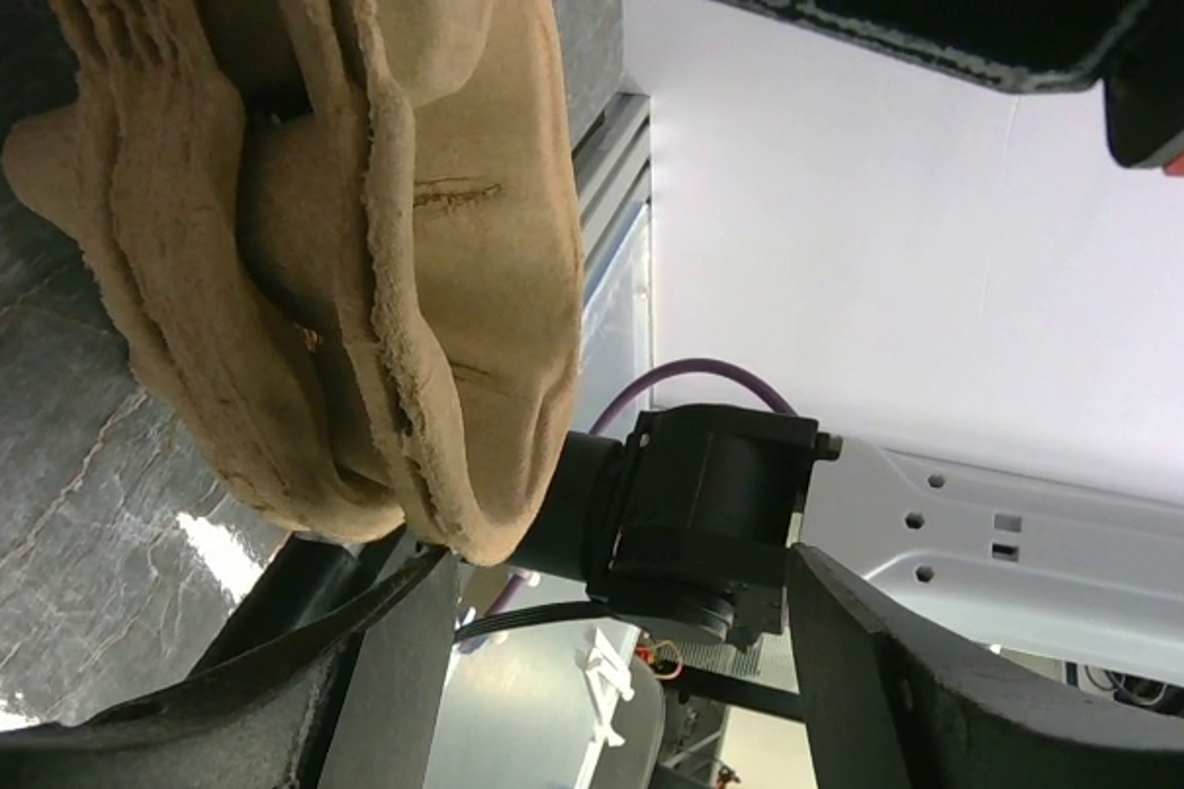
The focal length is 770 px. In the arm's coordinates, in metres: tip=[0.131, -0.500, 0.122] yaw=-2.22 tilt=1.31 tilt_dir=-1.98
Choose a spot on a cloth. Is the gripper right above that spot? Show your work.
Cloth: pixel (339, 278)
Going straight down, the gripper lands at: (143, 477)
Offset right in the image ~ -0.023 m (measured in the arm's xy plane; from this camera angle, the point appears right of the landing spot)
Offset up in the image ~ 0.064 m
Image right, in the arm's axes = (cos(yaw), sin(yaw)) = (cos(-2.22), sin(-2.22)) = (-0.605, -0.797)
Image up, in the arm's axes = (-sin(yaw), cos(yaw)) = (0.797, -0.605)
Move = offset right * image right + offset up * image up = -0.023 * (-0.605, -0.797) + 0.064 * (0.797, -0.605) = (0.065, -0.020) m
Target = tip + move = (0.131, -0.500) + (0.065, -0.020) = (0.196, -0.520) m
Distance to move = sqrt(0.065**2 + (-0.020)**2) = 0.068 m
Lined up (within 0.02 m)? 0.068 >= 0.02, so no
